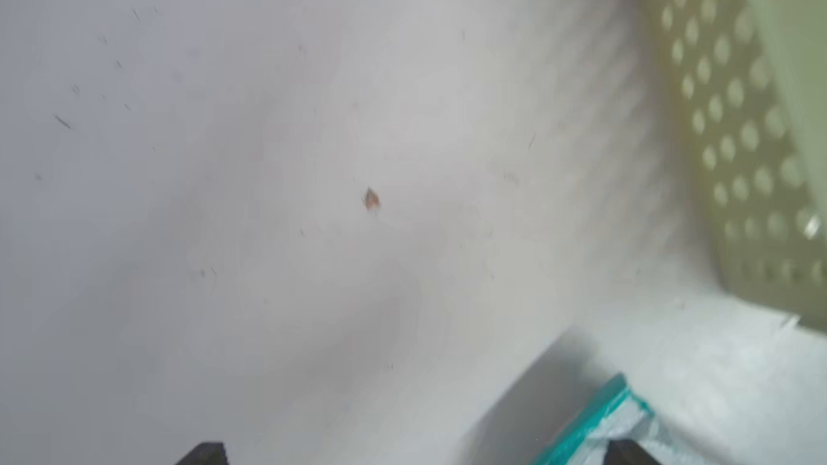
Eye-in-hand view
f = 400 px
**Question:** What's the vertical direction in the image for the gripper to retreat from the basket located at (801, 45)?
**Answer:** down

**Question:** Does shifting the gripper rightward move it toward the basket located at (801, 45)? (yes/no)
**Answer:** yes

